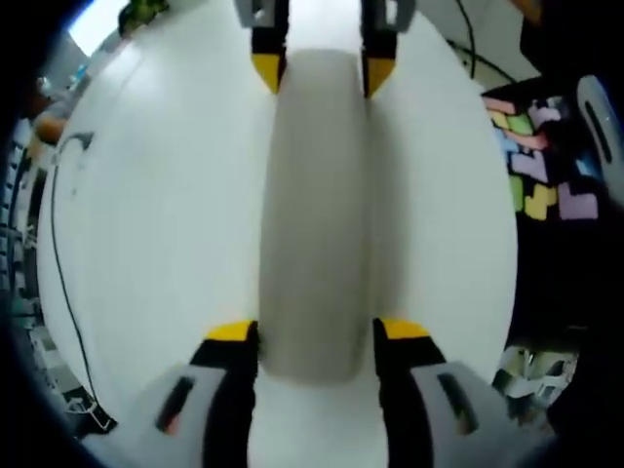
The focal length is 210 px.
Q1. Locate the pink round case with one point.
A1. I can't spot any pink round case.

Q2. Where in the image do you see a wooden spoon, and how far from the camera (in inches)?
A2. I can't answer that: there isn't a wooden spoon in the photo.

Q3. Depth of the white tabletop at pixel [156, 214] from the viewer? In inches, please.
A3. Roughly 5 inches.

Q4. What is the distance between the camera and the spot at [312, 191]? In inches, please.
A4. 4 inches from the camera.

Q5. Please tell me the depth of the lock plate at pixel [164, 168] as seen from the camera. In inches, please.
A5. No lock plate in view, so I can't say.

